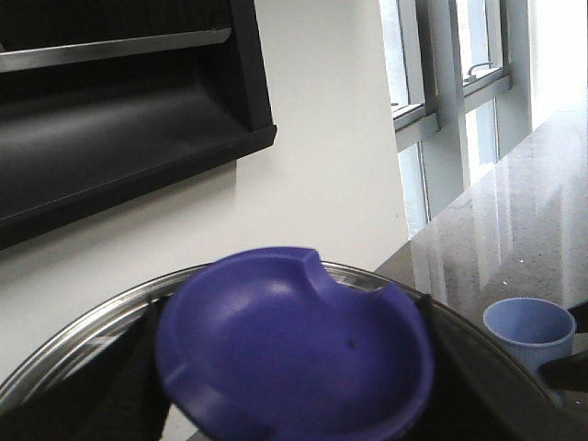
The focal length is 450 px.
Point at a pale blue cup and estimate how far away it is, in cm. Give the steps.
Pixel: (534, 328)
Edge pixels: (506, 299), (563, 357)
Apparent span = √((563 − 506)² + (357 − 299)²) = 81 px
Real span ≈ 8.4 cm
Distance from the camera = focal length × real span ÷ apparent span = 450 × 8.4 ÷ 81 = 46.7 cm
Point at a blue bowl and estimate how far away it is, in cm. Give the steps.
Pixel: (274, 353)
Edge pixels: (156, 344), (429, 344)
Apparent span = 429 − 156 = 273 px
Real span ≈ 5.2 cm
Distance from the camera = focal length × real span ÷ apparent span = 450 × 5.2 ÷ 273 = 8.6 cm
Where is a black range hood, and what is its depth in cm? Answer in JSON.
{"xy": [130, 96], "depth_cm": 42.6}
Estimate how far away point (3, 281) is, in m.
0.378
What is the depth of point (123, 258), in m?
0.456
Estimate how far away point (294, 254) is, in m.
0.108
